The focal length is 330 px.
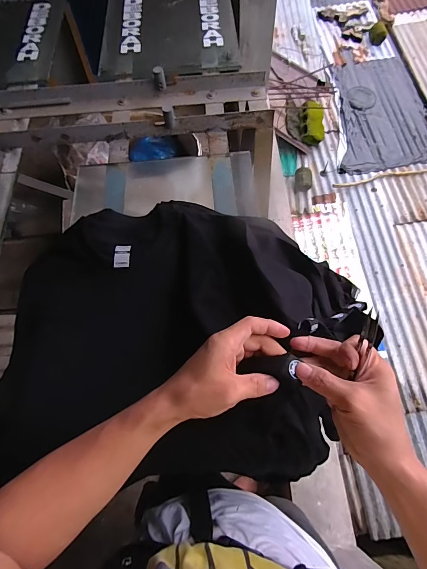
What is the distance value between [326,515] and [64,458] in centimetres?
101.4

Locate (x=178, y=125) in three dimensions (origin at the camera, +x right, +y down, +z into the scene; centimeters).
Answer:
(-8.7, -40.0, 82.0)

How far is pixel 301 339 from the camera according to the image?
1.179 ft

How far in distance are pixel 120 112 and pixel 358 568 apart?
4.329 ft

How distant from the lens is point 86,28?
204.4 cm

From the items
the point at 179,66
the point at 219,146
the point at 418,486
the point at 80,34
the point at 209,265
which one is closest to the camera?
the point at 418,486

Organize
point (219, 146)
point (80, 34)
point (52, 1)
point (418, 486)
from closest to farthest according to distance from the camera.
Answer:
point (418, 486) < point (219, 146) < point (52, 1) < point (80, 34)

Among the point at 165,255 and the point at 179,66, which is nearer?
the point at 165,255

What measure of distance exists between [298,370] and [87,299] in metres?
0.387

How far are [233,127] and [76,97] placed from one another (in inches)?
18.86

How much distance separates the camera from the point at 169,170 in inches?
58.04

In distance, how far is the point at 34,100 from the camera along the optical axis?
952 millimetres

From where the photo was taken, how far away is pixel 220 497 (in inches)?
22.06

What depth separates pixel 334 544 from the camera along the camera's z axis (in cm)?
100.1

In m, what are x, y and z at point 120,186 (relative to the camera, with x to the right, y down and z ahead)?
(-0.217, -0.229, 0.771)

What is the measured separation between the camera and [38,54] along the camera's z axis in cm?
106.8

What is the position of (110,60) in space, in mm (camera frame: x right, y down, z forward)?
(-320, -700, 1016)

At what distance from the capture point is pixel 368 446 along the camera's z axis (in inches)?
11.75

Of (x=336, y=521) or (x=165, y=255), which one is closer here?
(x=165, y=255)

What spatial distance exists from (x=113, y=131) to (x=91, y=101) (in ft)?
0.599

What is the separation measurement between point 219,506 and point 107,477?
276 millimetres

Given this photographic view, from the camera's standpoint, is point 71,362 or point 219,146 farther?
point 219,146

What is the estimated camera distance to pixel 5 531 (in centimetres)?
32.0
